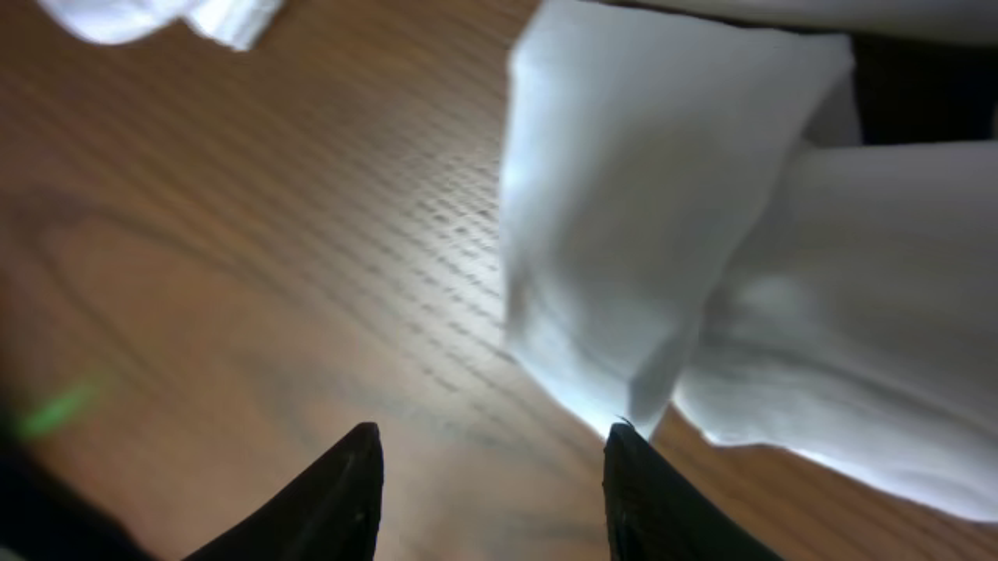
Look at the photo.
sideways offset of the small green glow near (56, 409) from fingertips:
left: 20.3 cm
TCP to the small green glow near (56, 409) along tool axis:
11.2 cm
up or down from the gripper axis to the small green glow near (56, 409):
down
